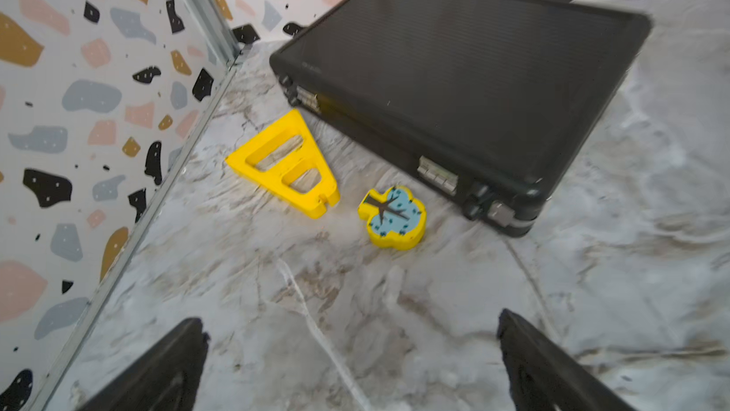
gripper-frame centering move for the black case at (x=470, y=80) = 10 centimeters to the right, then 3 centimeters up
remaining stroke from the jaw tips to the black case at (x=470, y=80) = 19 centimeters
